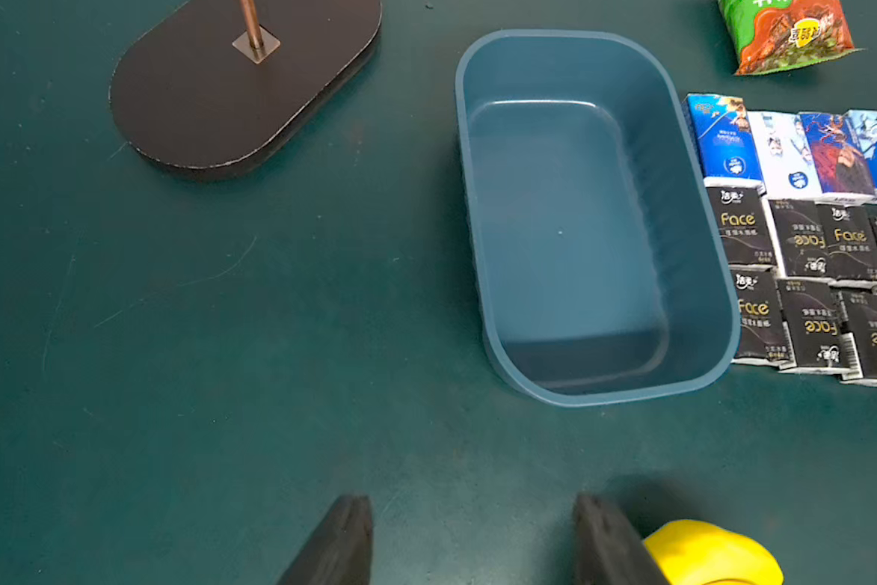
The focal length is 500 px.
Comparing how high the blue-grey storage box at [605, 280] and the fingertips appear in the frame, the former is higher.
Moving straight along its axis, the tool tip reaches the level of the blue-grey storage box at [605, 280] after 25 cm.
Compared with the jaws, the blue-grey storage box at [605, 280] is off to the right.
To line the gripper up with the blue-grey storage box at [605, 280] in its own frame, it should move 9 cm to the right and 10 cm down.
